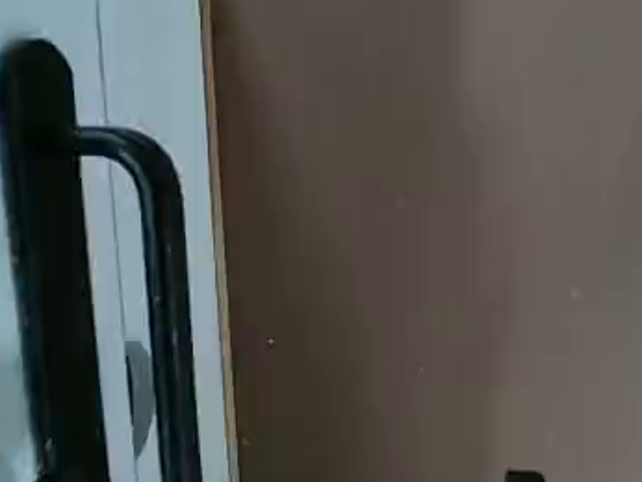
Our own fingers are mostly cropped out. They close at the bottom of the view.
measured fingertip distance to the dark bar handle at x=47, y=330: 65 millimeters
